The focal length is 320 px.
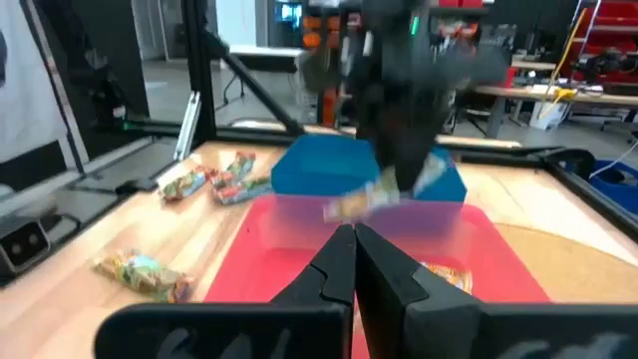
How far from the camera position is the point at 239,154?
2.075 ft

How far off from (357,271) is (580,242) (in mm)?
479

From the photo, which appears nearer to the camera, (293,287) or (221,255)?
(293,287)

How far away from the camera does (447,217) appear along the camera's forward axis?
39.3 centimetres

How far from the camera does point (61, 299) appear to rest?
1.001 feet

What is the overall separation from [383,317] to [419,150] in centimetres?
20.9

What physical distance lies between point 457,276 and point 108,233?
41.7 cm

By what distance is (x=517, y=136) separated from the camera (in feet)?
10.398

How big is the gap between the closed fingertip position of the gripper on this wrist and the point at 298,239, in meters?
0.299

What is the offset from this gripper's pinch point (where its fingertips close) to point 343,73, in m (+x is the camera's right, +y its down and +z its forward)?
(0.006, -0.099, 0.132)

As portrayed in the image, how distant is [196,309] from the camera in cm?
3.5

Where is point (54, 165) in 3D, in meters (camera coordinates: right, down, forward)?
(-1.764, -0.104, 2.115)

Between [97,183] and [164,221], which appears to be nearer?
[164,221]

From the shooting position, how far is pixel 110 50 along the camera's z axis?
2.380 m

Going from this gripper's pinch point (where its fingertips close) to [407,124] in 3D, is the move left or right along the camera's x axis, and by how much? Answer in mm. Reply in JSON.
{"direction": "right", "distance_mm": 54}

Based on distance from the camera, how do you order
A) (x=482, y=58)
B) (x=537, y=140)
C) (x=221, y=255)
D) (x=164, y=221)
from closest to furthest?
(x=482, y=58) < (x=221, y=255) < (x=164, y=221) < (x=537, y=140)

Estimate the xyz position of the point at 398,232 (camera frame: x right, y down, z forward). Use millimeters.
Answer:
(98, 66, 410)

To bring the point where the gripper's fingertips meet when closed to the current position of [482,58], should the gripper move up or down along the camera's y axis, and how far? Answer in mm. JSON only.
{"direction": "up", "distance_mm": 97}

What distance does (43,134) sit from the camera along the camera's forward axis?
200.4cm

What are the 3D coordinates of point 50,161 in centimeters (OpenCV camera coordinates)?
(-176.6, -12.8, 208.5)

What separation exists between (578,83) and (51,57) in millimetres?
3522

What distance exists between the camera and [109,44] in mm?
2364

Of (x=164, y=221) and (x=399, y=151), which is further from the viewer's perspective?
(x=164, y=221)

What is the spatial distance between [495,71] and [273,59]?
12.162ft

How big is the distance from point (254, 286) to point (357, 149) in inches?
12.42

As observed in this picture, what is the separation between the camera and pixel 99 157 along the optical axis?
96.91 inches

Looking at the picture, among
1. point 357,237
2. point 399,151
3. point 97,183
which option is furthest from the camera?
point 97,183
